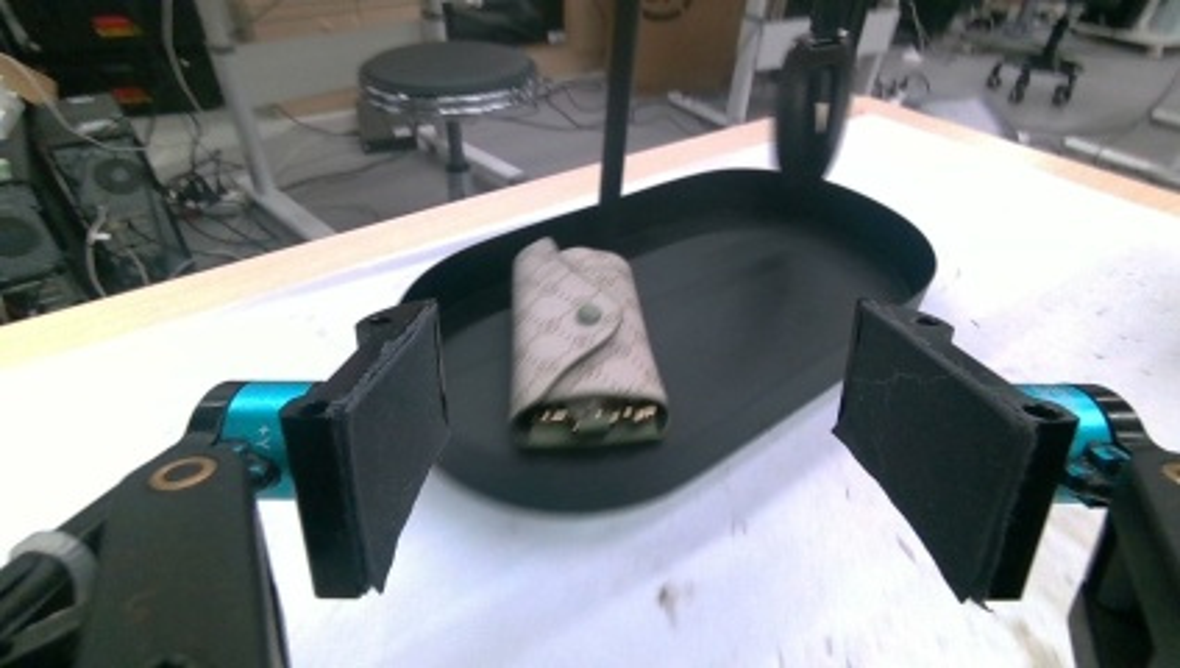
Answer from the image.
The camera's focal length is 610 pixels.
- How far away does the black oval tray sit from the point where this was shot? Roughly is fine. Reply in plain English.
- 37 centimeters or so.
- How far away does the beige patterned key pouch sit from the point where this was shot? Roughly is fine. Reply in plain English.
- 23 centimeters or so.
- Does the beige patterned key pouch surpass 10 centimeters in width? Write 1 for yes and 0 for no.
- 0
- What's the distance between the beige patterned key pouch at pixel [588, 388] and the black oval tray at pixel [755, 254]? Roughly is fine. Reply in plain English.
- My estimate is 18 centimeters.
